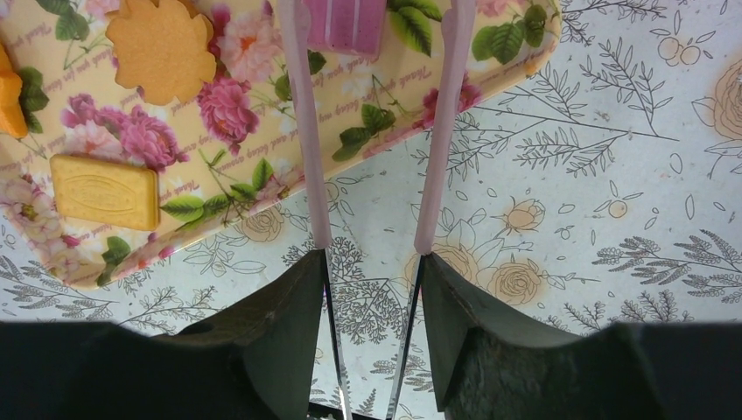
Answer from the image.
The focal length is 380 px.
> Suppose the rectangular yellow biscuit is slid to the right in the camera's view while the gripper stays still. Relative to the gripper, is the rectangular yellow biscuit moving toward it or away from it?
A. toward it
B. away from it
A
> If the camera pans steadily, which direction, left or right, keeps the rectangular yellow biscuit in view the longest?
A. left
B. right
A
> Would a line sliding down from the top of the photo reach the rectangular yellow biscuit before the pink cake?
A. no
B. yes
A
> Sweeping upward from the bottom border of the picture, would the rectangular yellow biscuit be reached after the pink cake?
A. yes
B. no
B
